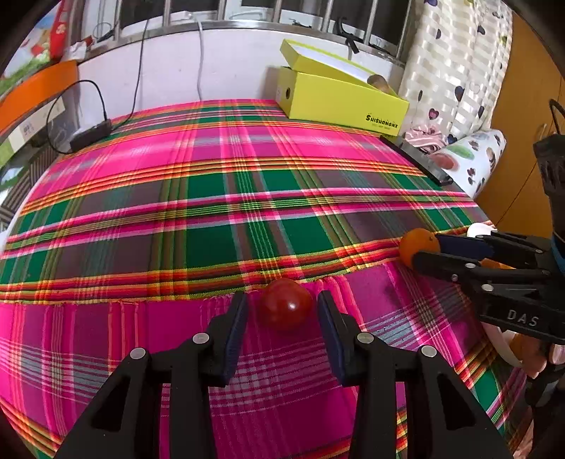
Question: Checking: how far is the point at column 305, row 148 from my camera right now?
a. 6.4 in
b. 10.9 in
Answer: b

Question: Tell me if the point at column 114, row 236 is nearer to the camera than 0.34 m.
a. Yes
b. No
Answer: a

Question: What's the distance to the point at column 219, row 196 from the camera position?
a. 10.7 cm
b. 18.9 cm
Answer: b

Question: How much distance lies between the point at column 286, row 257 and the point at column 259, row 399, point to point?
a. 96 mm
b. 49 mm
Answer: a

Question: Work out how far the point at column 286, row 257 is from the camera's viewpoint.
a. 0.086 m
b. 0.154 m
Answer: b

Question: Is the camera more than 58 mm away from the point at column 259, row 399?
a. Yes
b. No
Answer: a

